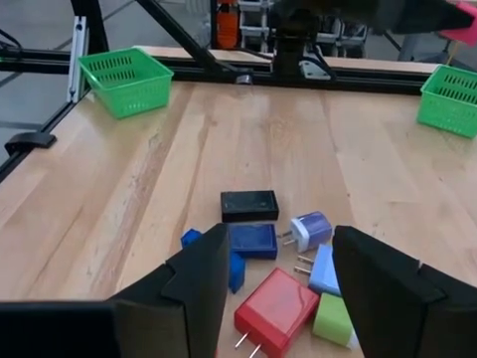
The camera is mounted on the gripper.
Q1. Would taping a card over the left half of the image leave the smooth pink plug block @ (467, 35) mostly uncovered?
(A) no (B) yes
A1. B

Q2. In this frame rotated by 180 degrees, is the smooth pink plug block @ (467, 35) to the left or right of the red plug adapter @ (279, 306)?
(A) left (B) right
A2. A

